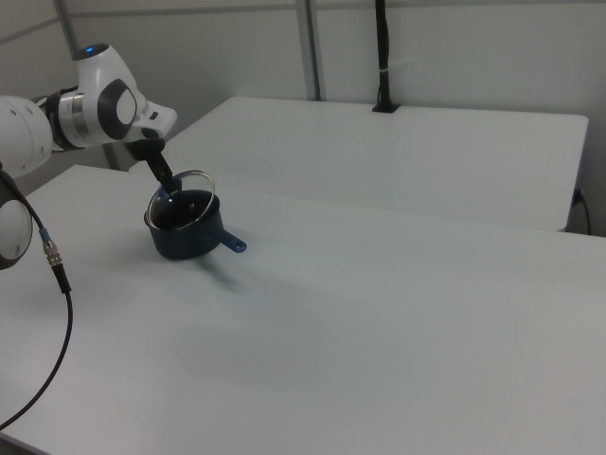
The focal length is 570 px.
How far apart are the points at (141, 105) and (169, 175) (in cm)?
15.1
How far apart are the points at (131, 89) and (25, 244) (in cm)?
46.8
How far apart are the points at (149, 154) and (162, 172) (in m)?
0.04
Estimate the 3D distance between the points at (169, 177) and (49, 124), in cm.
38.1
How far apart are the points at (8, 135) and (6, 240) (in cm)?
15.6
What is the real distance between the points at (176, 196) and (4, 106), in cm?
51.8
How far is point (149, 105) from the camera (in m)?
1.11
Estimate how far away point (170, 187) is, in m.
1.19
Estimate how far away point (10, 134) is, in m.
0.72
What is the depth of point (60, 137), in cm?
99.0
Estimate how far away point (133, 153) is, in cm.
114.5
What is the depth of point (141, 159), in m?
1.15
